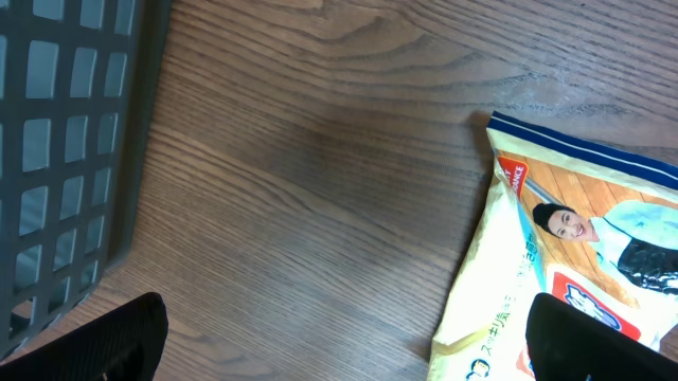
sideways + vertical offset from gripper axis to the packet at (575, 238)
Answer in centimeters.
15 centimeters right / 5 centimeters down
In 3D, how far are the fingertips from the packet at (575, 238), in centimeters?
19 centimeters
